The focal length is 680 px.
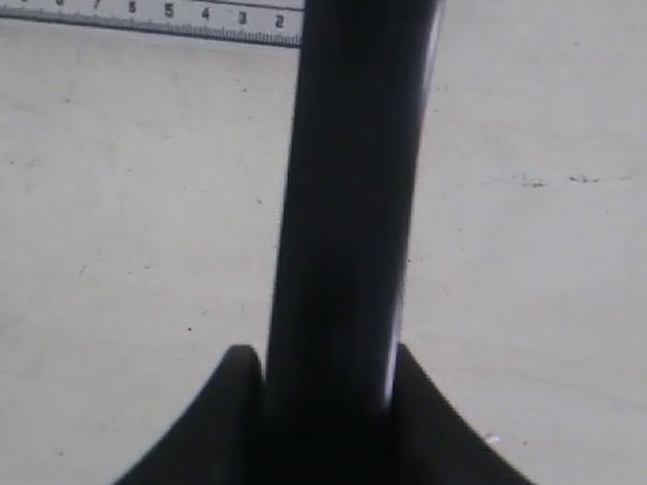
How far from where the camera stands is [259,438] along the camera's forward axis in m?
0.087

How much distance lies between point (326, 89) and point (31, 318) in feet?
0.692

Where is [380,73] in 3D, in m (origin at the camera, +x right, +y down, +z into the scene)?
(0.006, -0.019, 0.075)

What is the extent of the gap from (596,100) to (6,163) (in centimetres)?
19.8

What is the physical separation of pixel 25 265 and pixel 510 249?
171 mm

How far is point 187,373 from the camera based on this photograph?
0.253m

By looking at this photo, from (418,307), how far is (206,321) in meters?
0.076

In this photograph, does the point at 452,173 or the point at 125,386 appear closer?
the point at 452,173

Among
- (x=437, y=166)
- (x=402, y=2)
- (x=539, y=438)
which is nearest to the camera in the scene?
(x=402, y=2)

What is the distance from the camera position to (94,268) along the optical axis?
24.4 cm

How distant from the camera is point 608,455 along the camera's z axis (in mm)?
248

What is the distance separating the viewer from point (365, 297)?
82mm

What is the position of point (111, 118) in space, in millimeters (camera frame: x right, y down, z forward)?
(-72, -42, 229)

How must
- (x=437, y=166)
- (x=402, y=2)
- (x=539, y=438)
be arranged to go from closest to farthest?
(x=402, y=2)
(x=437, y=166)
(x=539, y=438)

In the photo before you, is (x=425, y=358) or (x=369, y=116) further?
(x=425, y=358)

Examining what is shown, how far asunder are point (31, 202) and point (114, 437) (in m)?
0.094

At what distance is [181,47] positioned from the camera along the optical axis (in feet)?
0.723

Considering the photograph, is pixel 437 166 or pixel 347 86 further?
pixel 437 166

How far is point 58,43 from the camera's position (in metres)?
0.223

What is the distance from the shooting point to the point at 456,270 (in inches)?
9.20

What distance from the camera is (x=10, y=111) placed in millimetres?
231

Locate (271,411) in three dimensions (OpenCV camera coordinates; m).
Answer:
(-0.007, 0.022, 0.091)
